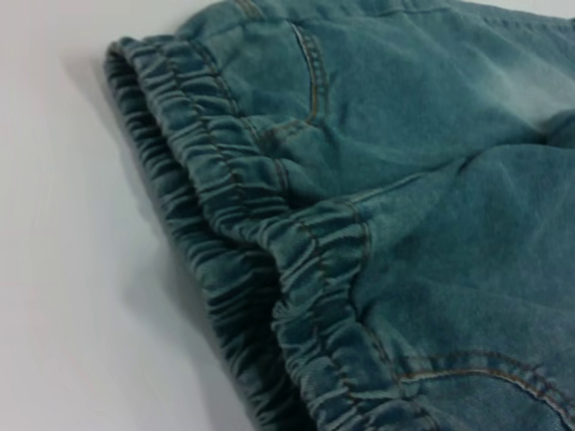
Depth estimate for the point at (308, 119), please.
11.2 in

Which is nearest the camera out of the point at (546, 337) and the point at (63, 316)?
the point at (63, 316)

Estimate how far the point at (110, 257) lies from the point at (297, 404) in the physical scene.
3.5 in

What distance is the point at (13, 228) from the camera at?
7.8 in

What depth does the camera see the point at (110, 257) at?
8.2 in

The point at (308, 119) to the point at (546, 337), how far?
6.2 in

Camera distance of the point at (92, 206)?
8.5 in

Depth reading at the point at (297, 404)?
8.1 in

